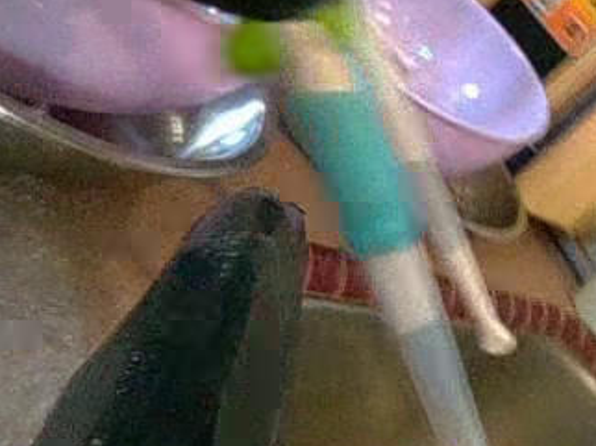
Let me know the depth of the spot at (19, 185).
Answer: 7.9 inches
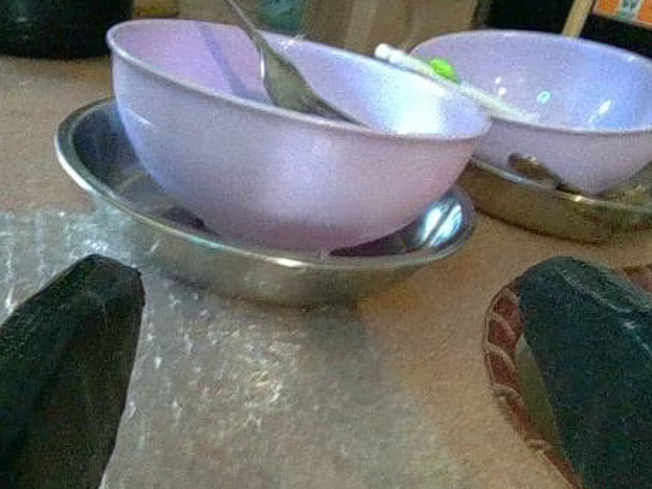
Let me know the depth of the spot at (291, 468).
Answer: 5.6 inches
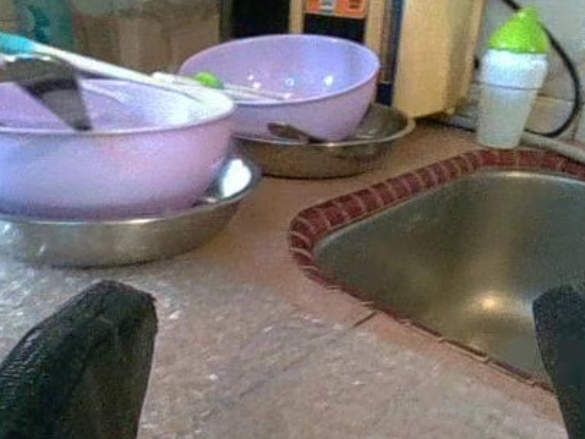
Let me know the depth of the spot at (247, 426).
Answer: 7.2 inches
